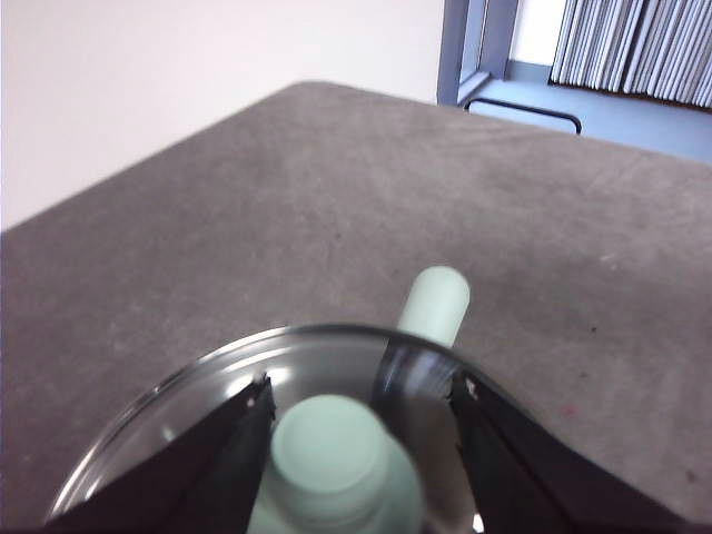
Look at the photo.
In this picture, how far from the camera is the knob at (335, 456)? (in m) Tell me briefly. It's roughly 0.116 metres from the lens.
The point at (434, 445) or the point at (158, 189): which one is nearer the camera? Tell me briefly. The point at (434, 445) is in front.
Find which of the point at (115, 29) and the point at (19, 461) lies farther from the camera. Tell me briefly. The point at (115, 29) is further away.
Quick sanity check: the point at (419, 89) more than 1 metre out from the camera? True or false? true
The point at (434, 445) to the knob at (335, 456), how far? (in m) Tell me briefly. I get 0.075 metres.
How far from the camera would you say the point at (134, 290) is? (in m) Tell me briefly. 0.430 metres.
